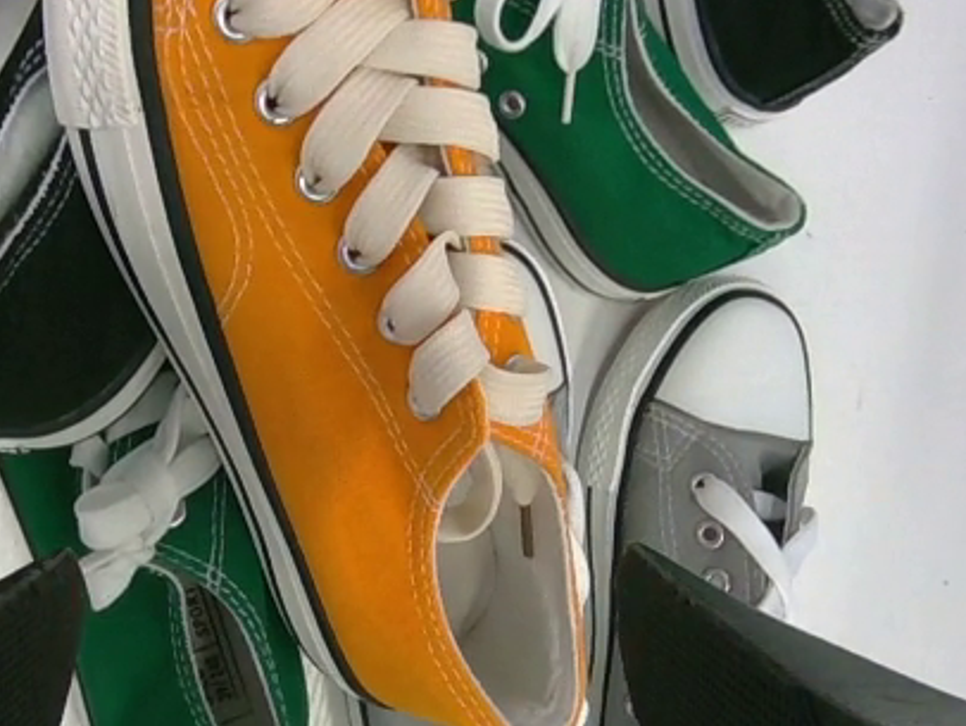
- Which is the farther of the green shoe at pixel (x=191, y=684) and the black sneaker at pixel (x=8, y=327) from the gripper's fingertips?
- The green shoe.
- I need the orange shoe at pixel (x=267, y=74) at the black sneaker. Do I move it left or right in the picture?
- Left.
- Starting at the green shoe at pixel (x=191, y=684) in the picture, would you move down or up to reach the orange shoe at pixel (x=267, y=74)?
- Up.
